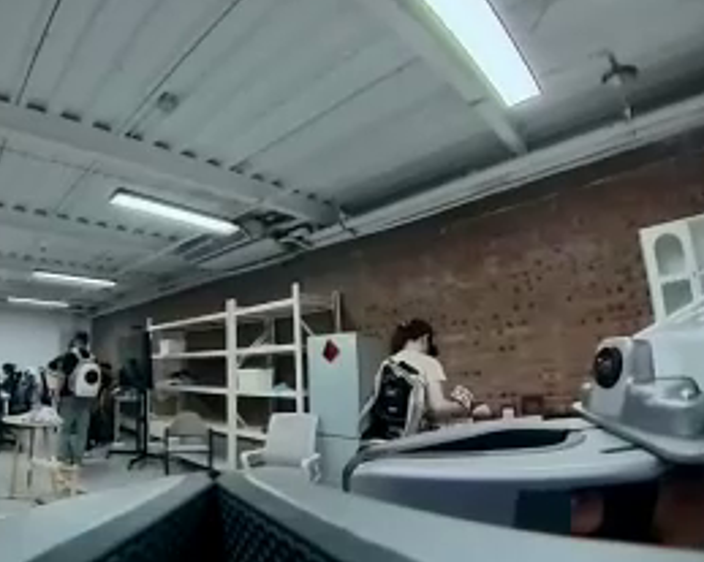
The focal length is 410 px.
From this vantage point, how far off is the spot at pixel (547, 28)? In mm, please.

2222 mm

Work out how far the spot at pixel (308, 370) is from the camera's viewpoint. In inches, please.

147.3 in

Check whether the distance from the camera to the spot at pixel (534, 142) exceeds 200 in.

no

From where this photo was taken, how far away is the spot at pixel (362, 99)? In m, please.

2.721 m

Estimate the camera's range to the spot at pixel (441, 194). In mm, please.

3527 mm

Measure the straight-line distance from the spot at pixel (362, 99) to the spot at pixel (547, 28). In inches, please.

48.3 in

